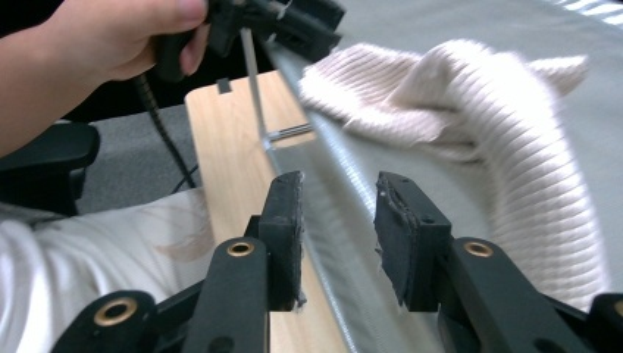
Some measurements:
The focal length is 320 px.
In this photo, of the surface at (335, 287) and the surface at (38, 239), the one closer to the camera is the surface at (335, 287).
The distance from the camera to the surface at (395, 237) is 9 centimeters.
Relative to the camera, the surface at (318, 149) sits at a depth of 42 centimeters.
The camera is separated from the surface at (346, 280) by 30 centimeters.
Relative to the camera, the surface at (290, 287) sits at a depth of 8 centimeters.
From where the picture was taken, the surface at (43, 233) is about 38 centimeters away.
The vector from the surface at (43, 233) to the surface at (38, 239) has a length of 2 centimeters.
